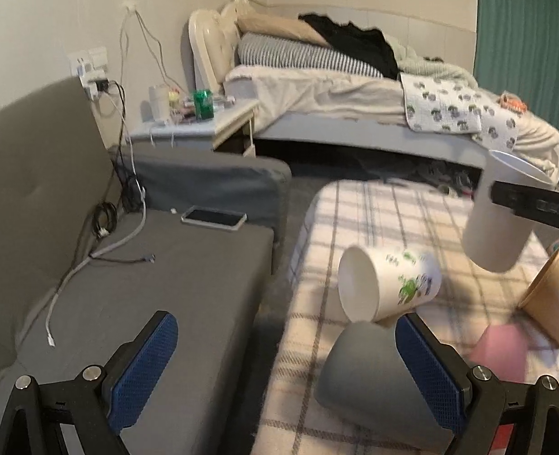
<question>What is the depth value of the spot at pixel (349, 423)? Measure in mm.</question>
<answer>Approximately 164 mm.</answer>
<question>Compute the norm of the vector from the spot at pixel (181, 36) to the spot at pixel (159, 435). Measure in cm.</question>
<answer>That's roughly 149 cm.</answer>
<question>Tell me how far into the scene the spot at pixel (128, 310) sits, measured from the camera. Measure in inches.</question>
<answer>The spot at pixel (128, 310) sits about 19 in away.</answer>
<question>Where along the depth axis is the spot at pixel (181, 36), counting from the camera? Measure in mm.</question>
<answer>About 1071 mm from the camera.</answer>
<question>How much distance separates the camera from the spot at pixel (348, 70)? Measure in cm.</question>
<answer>About 123 cm.</answer>
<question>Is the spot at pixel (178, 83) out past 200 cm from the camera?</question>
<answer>no</answer>
